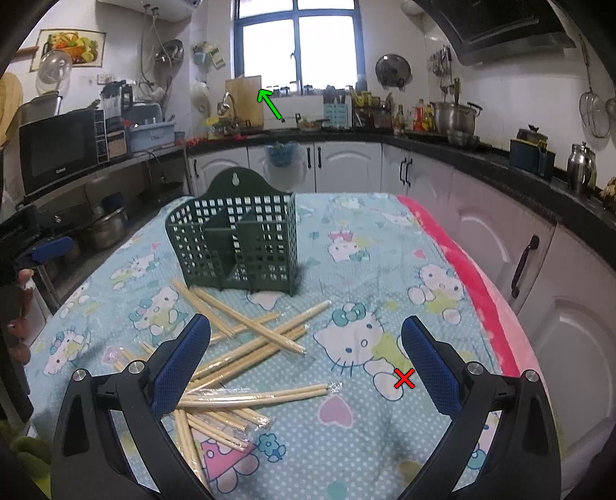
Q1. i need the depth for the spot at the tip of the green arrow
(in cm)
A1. Around 158.0 cm.

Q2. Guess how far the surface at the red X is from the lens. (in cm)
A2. Around 19.2 cm.

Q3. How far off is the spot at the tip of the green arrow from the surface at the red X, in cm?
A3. Around 205.0 cm.

